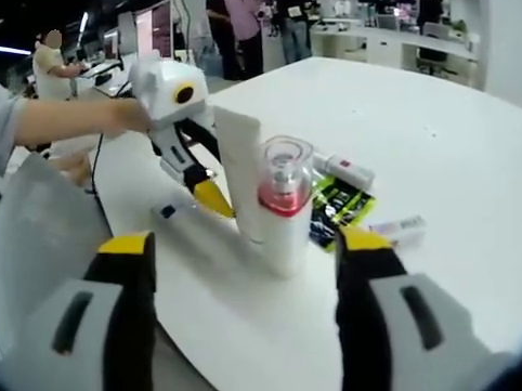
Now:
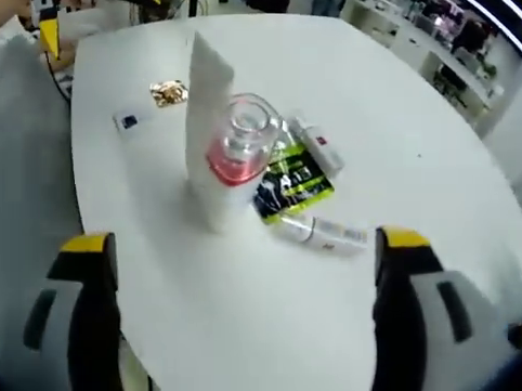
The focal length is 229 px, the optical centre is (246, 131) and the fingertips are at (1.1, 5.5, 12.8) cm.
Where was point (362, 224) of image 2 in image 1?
[412, 212]
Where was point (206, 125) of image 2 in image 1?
[249, 177]
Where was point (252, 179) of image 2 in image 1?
[304, 205]
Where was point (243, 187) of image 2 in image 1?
[299, 217]
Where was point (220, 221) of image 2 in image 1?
[286, 260]
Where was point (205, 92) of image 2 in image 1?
[240, 150]
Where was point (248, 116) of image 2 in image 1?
[282, 154]
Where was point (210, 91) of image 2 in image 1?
[245, 146]
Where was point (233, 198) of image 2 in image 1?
[293, 230]
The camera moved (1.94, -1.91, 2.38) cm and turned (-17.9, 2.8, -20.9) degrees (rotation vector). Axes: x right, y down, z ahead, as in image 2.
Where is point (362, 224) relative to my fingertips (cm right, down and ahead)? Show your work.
In image 1: (412, 212)
Lens distortion: too large to triangulate
Estimated depth ≈ 27.2 cm
Right of the camera ≈ 16.3 cm
Down from the camera ≈ 13.2 cm
From the fingertips = (right, down, depth) − fingertips = (16.3, 13.2, 27.2) − (1.1, 5.5, 12.8) = (15.2, 7.7, 14.4) cm
Would the fingertips close on that exact spot? no
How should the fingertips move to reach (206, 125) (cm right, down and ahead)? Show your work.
In image 1: (249, 177)
Lens distortion: small
Without the rotation = (249, 177) rotated by (17.9, -2.8, 20.9) degrees = (234, 102)
Disparity in x = 234 − 206 = 28 px
Pixels from centre = 234 − 246 = -12 px
Depth = (focal length × move right − pixels from centre × move ahead) ÷ disparity = (229 × 1.94 − (-12) × 2.38) ÷ 28 = (444.26 − (-28.56)) ÷ 28 = 472.82 ÷ 28 = 16.9 cm
Right of the camera = (x − centre x) × depth ÷ focal length = (206 − 246) × 16.9 ÷ 229 = -3.0 cm
Down from the camera = (y − centre y) × depth ÷ focal length = (125 − 131) × 16.9 ÷ 229 = -0.4 cm
From the fingertips = (right, down, depth) − fingertips = (-3.0, -0.4, 16.9) − (1.1, 5.5, 12.8) = (-4.1, -5.9, 4.1) cm
Would the fingertips close on that exact spot? no
